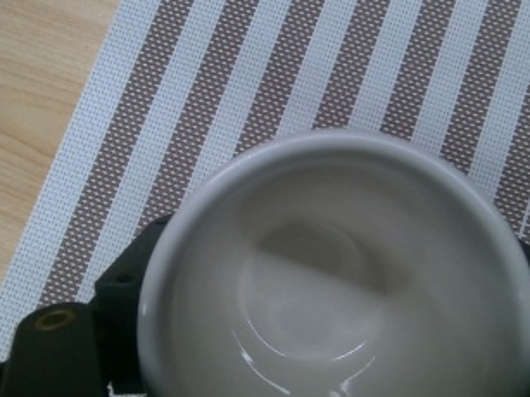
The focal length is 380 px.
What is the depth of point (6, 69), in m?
0.135
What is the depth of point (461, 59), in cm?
13.5
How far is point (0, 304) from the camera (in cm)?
12.7
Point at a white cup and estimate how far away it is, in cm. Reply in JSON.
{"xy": [339, 299], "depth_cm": 9.9}
